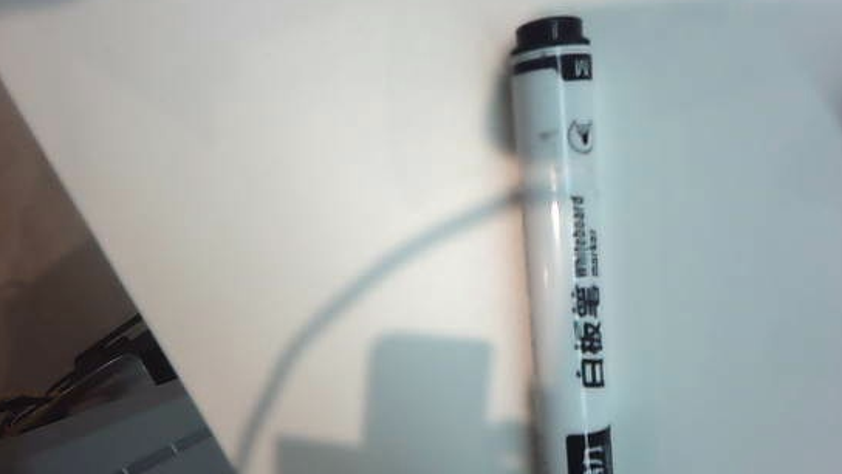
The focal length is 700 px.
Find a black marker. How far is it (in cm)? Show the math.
Position in the image: (568, 332)
Endpoints: (531, 346), (604, 342)
Size in the image = sqrt((604 - 531)**2 + (346 - 342)**2) = 73 px
Actual size ~ 1.4 cm
Distance = focal length * actual size / size in the image = 700 * 1.4 / 73 = 13.4 cm
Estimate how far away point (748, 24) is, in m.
0.132
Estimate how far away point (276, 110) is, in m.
0.165
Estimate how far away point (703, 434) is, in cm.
14.8
